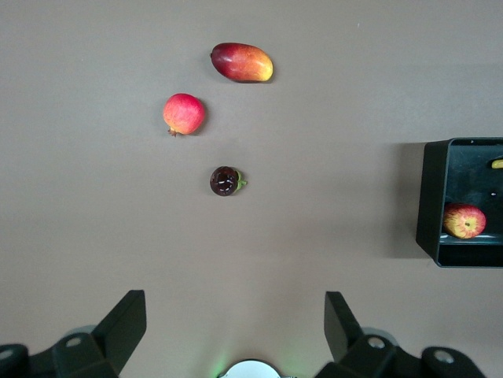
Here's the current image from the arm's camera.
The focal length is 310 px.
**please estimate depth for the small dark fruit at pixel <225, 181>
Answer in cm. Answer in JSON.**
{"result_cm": 61.5}

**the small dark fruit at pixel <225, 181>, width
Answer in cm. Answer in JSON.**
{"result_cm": 6.6}

